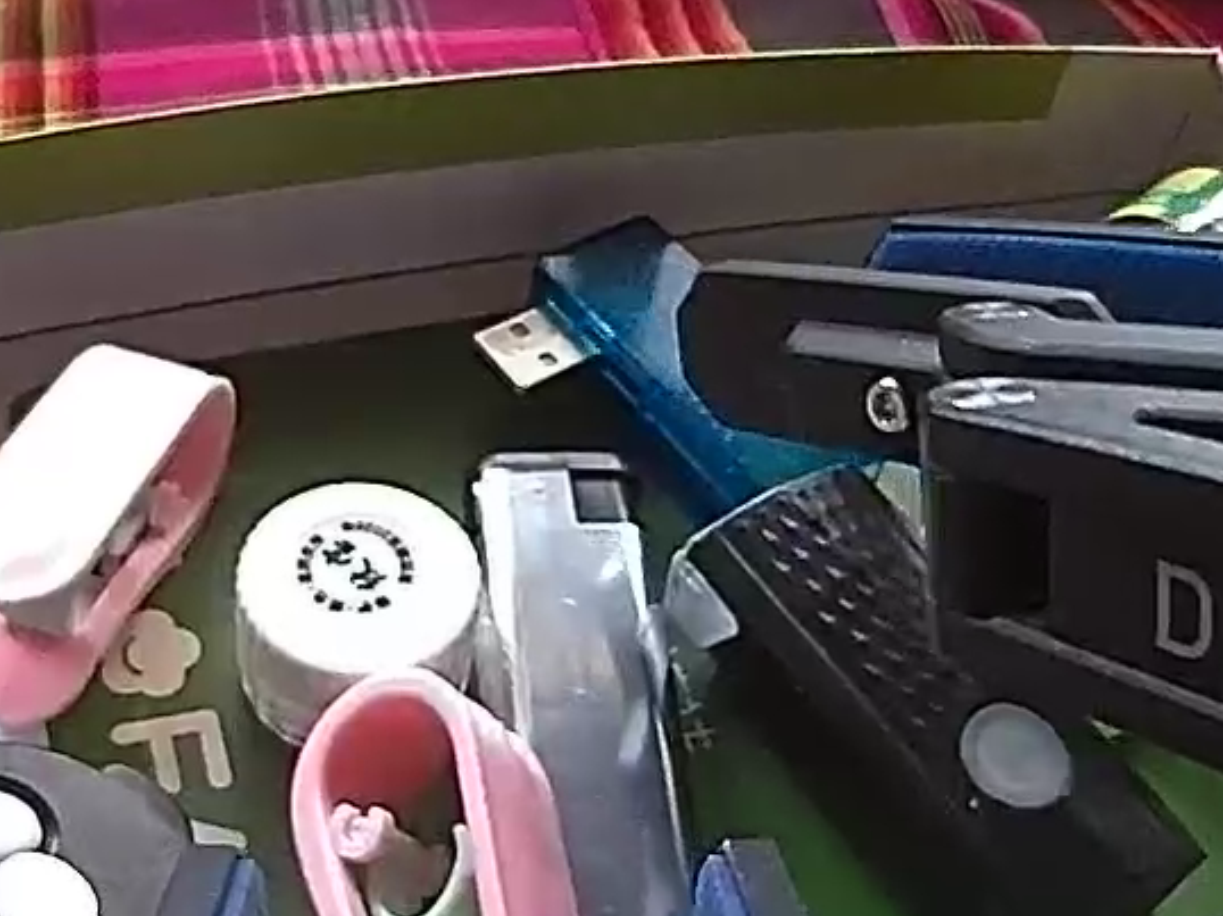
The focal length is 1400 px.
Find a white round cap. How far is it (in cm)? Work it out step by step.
Pixel: (348, 605)
Edges: (234, 642), (474, 549)
Span in the image = sqrt((474 - 234)**2 + (642 - 549)**2) = 257 px
Real span ~ 2.8 cm
Distance from the camera = focal length * real span / span in the image = 1400 * 2.8 / 257 = 15.3 cm
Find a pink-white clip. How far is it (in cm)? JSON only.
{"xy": [89, 492], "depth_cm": 14.9}
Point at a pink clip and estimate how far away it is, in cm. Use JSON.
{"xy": [451, 912], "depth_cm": 12.9}
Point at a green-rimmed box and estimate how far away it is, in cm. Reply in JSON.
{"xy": [476, 112], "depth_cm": 18.9}
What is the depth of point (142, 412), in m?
0.16
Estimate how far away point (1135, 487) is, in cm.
7.5
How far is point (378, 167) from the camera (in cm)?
19.0
